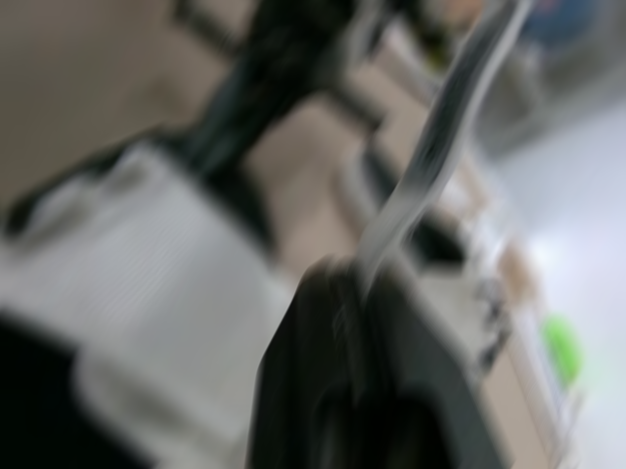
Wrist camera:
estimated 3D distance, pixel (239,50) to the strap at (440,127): 157mm
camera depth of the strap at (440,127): 66mm
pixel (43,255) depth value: 118mm
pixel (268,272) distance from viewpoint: 183mm
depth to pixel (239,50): 190mm
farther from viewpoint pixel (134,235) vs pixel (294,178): pixel (294,178)
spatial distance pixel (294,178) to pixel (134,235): 135mm
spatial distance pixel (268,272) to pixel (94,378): 86mm
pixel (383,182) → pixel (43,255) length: 237mm
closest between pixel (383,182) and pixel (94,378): pixel (94,378)
